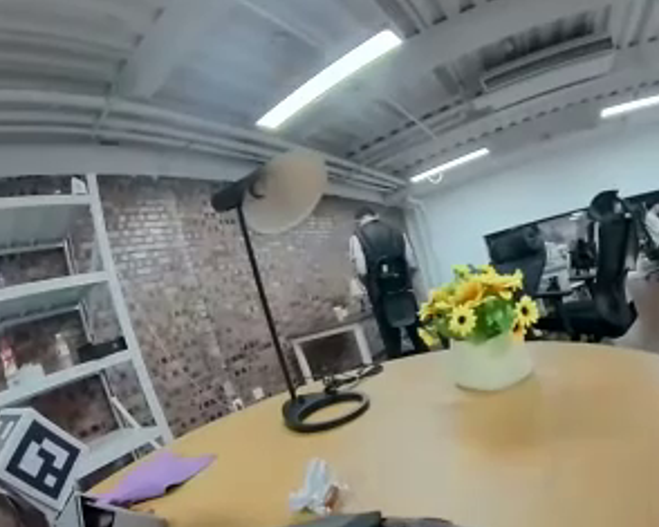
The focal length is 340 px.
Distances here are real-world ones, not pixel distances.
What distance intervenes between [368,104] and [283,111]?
5.361 feet

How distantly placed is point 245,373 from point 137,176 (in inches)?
72.24

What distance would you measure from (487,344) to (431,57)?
3132mm

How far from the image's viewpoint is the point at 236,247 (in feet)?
10.62

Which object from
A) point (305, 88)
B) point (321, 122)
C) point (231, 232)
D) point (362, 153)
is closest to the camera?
point (305, 88)

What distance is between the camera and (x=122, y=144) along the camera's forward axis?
260.3 cm

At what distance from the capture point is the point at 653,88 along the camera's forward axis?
3501mm

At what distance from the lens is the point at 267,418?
62.4 cm

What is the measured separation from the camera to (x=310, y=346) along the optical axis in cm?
353.8

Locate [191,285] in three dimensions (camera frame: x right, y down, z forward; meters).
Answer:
(-1.110, 0.150, 2.714)

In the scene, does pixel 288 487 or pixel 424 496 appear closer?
pixel 424 496

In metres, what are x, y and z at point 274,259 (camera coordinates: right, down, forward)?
(-0.566, -0.053, 3.580)

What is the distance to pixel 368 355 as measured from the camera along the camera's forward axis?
2769 millimetres

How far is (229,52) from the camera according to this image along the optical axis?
2.52m

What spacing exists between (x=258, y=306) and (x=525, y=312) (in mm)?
2968

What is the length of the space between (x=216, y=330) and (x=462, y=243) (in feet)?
13.41

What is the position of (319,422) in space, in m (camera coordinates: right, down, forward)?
(-0.020, 0.240, 0.480)

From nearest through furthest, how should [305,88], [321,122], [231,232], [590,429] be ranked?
[590,429] → [305,88] → [231,232] → [321,122]

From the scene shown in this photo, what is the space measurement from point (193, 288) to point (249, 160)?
5.356 ft

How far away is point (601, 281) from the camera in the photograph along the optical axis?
60.15 inches

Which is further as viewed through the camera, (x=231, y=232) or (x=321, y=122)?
(x=321, y=122)

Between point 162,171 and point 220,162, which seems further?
point 220,162

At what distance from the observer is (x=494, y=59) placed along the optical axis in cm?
324.5
